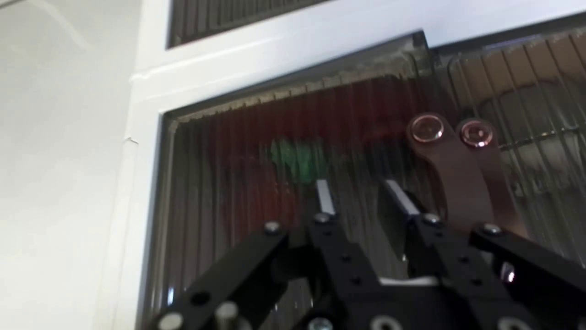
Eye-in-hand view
How far from the camera would you say the point at [181, 80] is? [millimeters]
=> The point at [181, 80] lies at roughly 289 mm from the camera.
Can you tell me which is farther away, the point at [417, 19] or the point at [160, 100]?
=> Of the point at [417, 19] and the point at [160, 100], the one farther from the camera is the point at [160, 100].
Depth to the point at [312, 35], please. [millimeters]
=> Along the camera's viewing axis, the point at [312, 35] is 262 mm out.
Need depth of the point at [180, 186] from the camera. [millimeters]
=> In this image, the depth of the point at [180, 186] is roughly 256 mm.
